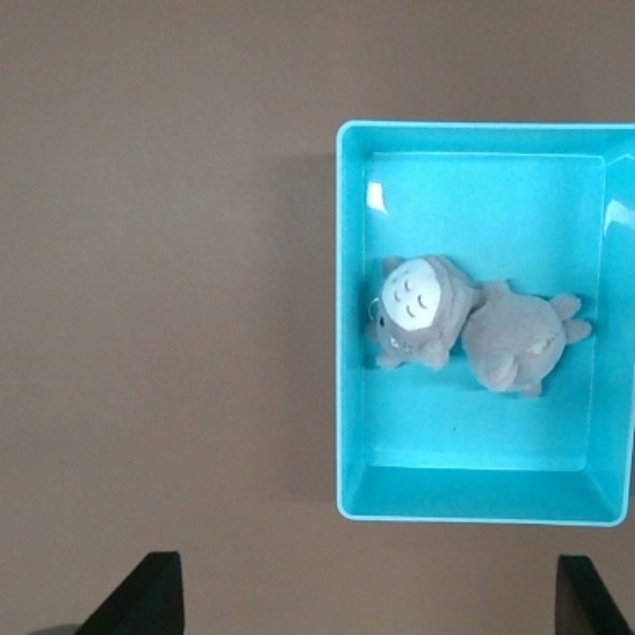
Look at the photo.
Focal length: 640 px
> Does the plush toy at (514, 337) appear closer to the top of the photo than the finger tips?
Yes.
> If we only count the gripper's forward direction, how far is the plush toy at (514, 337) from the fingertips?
37.1 centimeters more.
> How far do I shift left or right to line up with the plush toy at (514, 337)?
Estimate: 9.7 centimeters to the right.
